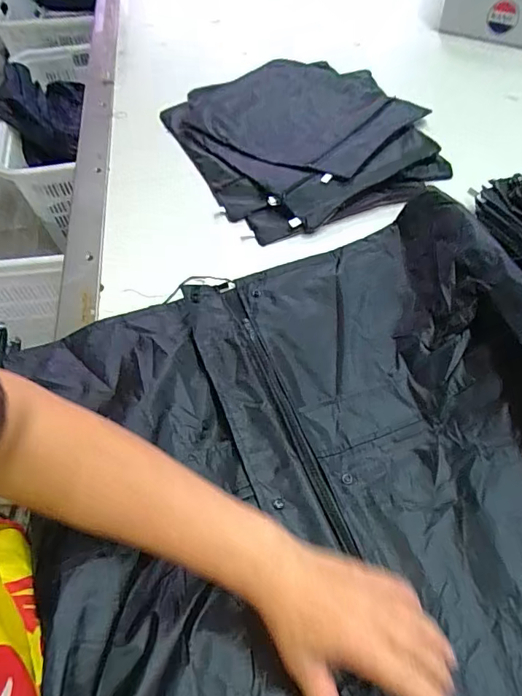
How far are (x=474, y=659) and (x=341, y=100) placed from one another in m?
0.823

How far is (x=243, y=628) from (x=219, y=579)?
0.258ft

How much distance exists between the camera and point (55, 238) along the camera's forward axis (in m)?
1.687

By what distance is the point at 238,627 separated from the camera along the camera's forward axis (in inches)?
13.63

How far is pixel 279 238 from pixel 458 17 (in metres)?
0.766

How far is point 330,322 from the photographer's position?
54.3cm

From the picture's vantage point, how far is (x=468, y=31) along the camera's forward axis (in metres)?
1.059

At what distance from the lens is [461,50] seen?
3.450ft

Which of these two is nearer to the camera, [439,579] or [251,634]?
[251,634]

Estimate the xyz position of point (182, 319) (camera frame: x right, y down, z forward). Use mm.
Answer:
(-90, -32, 543)

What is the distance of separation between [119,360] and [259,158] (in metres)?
0.396

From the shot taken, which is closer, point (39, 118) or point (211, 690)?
point (211, 690)

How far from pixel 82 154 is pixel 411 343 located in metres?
0.554

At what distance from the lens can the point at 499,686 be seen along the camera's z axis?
327 mm

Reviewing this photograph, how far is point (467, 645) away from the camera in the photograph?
0.347 m

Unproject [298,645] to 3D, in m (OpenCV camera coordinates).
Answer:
(0.025, 0.196, 0.287)

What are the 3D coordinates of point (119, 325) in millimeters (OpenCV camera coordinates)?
(-161, -24, 539)

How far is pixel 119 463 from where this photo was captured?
1.007 feet

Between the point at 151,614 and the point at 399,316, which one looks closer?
the point at 151,614

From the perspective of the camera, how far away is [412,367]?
0.503m

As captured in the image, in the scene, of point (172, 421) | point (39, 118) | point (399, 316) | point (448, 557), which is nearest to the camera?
point (448, 557)

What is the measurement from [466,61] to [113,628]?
1220 mm

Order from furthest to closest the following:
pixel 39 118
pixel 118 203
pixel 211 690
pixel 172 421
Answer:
pixel 39 118
pixel 118 203
pixel 172 421
pixel 211 690
